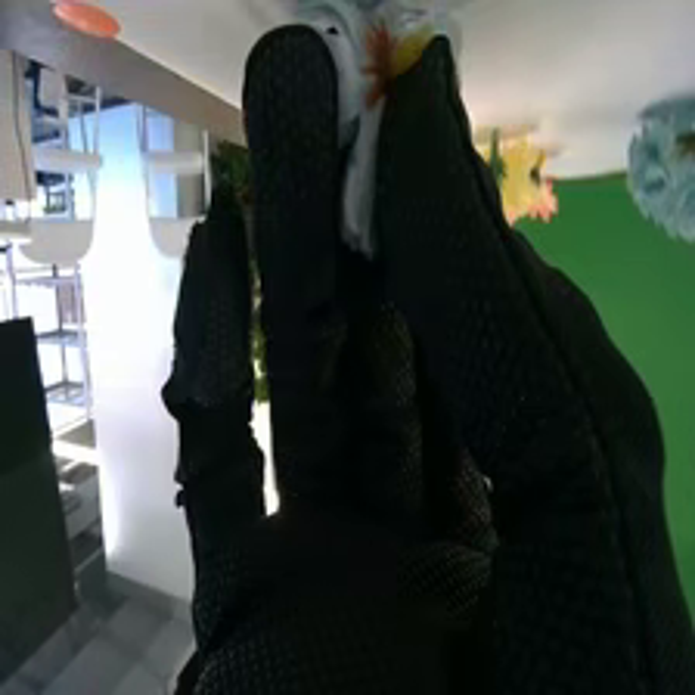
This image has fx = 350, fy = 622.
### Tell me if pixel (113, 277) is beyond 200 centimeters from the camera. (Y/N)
Y

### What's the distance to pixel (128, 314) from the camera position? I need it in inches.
113.8 inches

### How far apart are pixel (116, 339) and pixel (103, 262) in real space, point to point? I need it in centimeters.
37.2 centimeters

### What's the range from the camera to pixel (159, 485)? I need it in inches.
118.3 inches

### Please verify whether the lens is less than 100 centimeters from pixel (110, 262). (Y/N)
N

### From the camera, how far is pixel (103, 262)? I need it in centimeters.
288.3 centimeters

